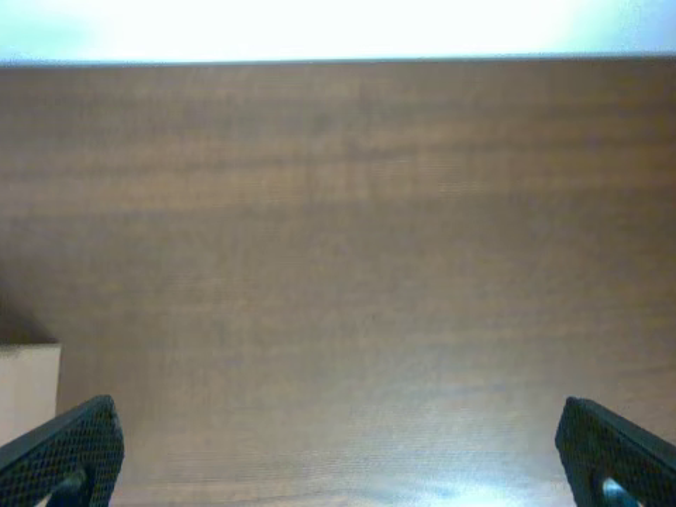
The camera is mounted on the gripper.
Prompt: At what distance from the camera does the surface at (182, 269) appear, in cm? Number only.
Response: 41.3

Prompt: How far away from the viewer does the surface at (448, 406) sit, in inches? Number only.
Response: 16.1

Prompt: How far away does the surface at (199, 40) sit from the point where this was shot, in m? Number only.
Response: 0.416

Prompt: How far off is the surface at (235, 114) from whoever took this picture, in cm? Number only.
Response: 44.2

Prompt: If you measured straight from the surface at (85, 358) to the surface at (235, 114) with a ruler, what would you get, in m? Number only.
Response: 0.258

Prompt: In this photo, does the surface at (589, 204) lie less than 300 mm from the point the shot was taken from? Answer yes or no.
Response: No.

